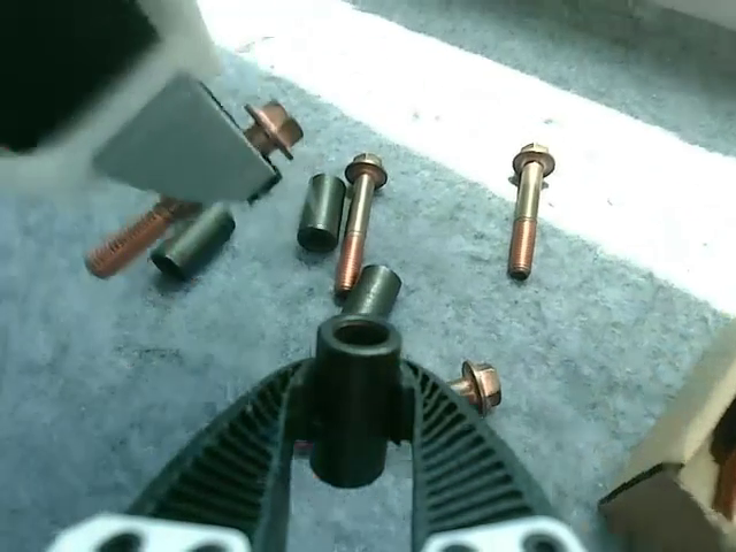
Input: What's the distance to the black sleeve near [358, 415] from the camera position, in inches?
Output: 4.2 inches.
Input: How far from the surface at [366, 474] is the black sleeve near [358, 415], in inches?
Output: 0.6 inches.
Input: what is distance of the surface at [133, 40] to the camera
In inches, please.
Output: 3.0 inches.
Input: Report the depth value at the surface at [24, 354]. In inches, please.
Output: 7.7 inches.
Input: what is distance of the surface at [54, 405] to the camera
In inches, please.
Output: 7.2 inches.
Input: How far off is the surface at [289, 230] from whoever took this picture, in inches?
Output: 9.3 inches.
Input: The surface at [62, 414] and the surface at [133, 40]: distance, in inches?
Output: 6.1 inches.
